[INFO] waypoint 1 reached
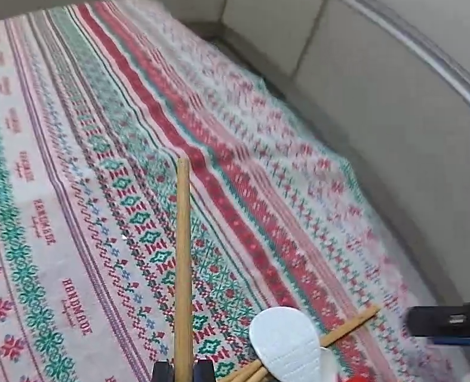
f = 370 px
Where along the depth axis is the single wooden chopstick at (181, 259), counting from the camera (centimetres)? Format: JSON {"result_cm": 15.0}
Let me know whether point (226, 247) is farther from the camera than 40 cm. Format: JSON {"result": false}
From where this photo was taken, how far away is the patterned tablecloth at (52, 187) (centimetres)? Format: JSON {"result_cm": 26.0}
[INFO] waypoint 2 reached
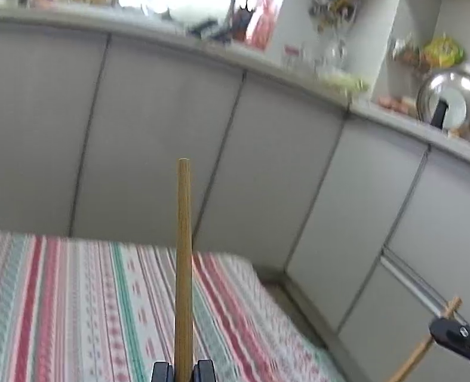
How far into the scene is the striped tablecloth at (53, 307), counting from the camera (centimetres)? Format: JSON {"result_cm": 46.3}
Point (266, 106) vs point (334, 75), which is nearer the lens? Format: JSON {"result": "point (266, 106)"}
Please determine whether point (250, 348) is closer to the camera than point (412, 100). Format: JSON {"result": true}
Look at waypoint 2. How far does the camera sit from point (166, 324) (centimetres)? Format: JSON {"result_cm": 52.1}
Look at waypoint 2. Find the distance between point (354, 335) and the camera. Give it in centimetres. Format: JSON {"result_cm": 102.6}
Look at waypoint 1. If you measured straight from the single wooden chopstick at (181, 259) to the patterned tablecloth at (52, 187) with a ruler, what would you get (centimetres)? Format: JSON {"result_cm": 16.5}
